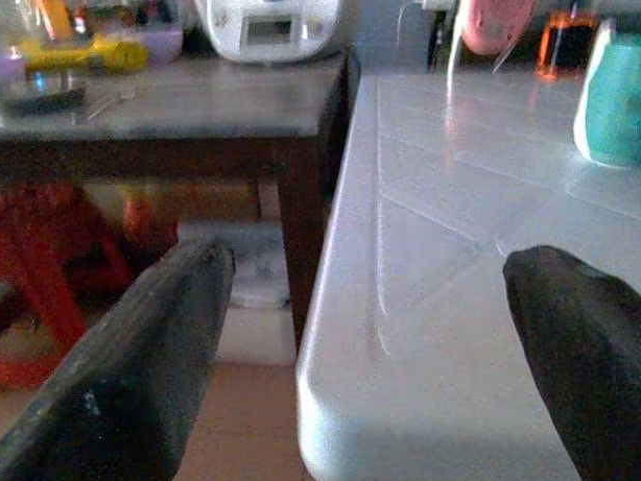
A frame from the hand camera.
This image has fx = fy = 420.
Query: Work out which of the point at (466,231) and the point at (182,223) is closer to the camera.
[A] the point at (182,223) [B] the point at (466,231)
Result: B
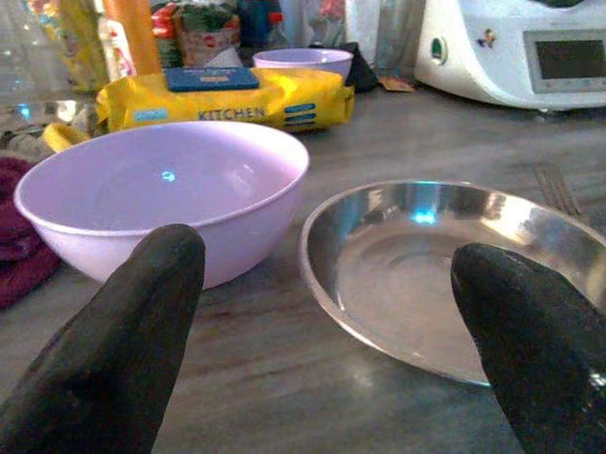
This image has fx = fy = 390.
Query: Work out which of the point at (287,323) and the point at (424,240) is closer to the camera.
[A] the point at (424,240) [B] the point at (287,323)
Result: B
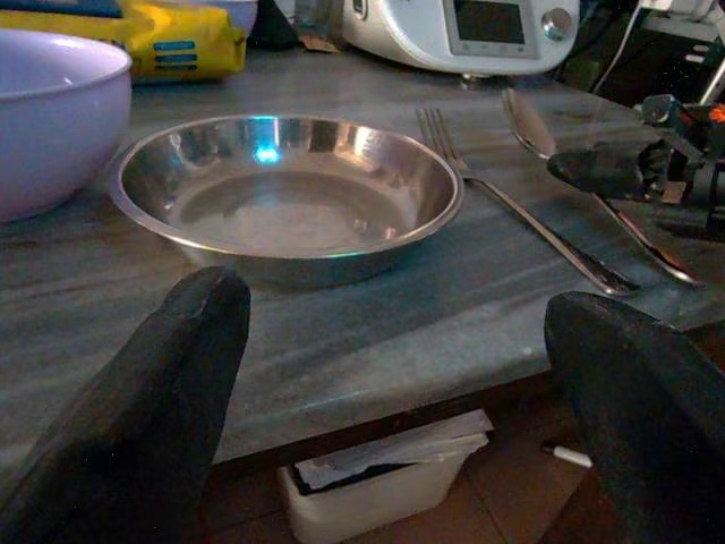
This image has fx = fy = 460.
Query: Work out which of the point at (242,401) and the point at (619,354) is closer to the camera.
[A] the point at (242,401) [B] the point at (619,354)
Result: B
